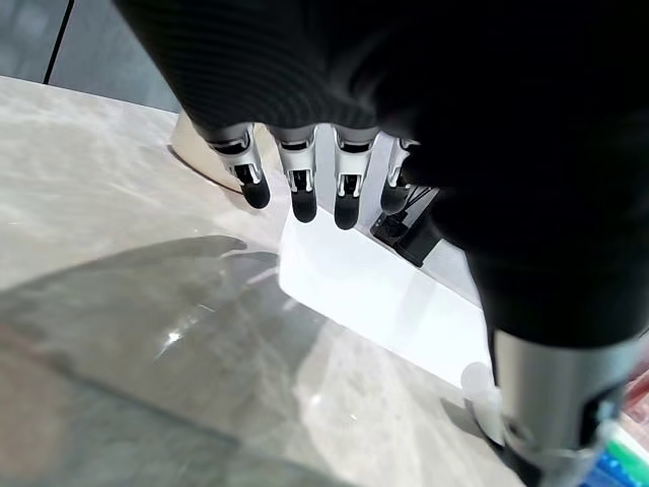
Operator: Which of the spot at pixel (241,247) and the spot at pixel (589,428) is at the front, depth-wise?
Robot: The spot at pixel (589,428).
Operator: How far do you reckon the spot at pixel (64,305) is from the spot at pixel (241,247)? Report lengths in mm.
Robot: 102 millimeters.
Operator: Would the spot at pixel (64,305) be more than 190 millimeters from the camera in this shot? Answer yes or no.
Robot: No.
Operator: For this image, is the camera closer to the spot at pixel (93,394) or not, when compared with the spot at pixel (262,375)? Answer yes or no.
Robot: Yes.
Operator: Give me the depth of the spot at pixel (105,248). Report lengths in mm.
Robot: 120 millimeters.
